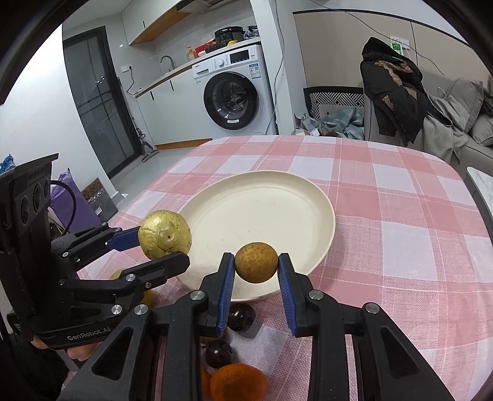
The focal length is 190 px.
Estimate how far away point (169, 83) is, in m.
1.392
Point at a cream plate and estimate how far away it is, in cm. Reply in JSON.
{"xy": [279, 209], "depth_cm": 24.6}
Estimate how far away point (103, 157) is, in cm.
166.4
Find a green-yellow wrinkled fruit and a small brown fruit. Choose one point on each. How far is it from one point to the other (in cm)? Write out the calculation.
Green-yellow wrinkled fruit: at (165, 233), depth ≈ 16.6 cm
Small brown fruit: at (255, 262), depth ≈ 10.9 cm
Difference across the image ≈ 8.7 cm
Depth difference = 16.6 - 10.9 = 5.7 cm
Distance = √(difference across the image² + depth difference²) = √(8.7² + 5.7²) = 10.4 cm
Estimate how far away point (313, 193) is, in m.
0.233
